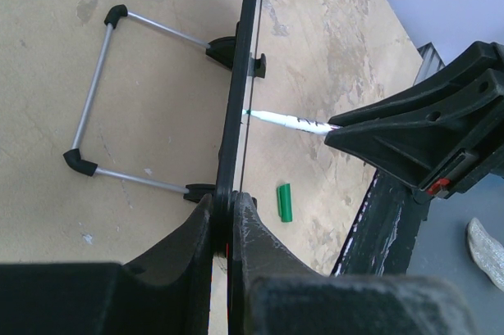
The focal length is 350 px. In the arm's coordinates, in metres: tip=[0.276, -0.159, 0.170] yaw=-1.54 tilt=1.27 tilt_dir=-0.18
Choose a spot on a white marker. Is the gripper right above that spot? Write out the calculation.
White marker: pixel (289, 121)
Where the gripper would land: (115, 236)
Error right in the image ≈ 0.099 m
Error up in the image ≈ 0.089 m
Image right, in the arm's axes = (cos(yaw), sin(yaw)) = (cos(-1.54), sin(-1.54)) = (0.031, -1.000)
Image up, in the arm's axes = (-sin(yaw), cos(yaw)) = (1.000, 0.031)
Move = error right × image right + error up × image up = 0.099 × (0.031, -1.000) + 0.089 × (1.000, 0.031) = (0.092, -0.096) m
Goal = tip + move = (0.276, -0.159) + (0.092, -0.096) = (0.368, -0.255) m
Distance to move = √(0.092² + (-0.096)²) = 0.133 m
Lined up (within 0.02 m)? 0.133 ≥ 0.02, so no
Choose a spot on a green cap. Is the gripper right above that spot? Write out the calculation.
Green cap: pixel (284, 189)
Where the gripper would land: (115, 236)
Error right in the image ≈ 0.173 m
Error up in the image ≈ 0.062 m
Image right, in the arm's axes = (cos(yaw), sin(yaw)) = (cos(-1.54), sin(-1.54)) = (0.031, -1.000)
Image up, in the arm's axes = (-sin(yaw), cos(yaw)) = (1.000, 0.031)
Move = error right × image right + error up × image up = 0.173 × (0.031, -1.000) + 0.062 × (1.000, 0.031) = (0.067, -0.171) m
Goal = tip + move = (0.276, -0.159) + (0.067, -0.171) = (0.343, -0.330) m
Distance to move = √(0.067² + (-0.171)²) = 0.184 m
Lined up (within 0.02 m)? 0.184 ≥ 0.02, so no
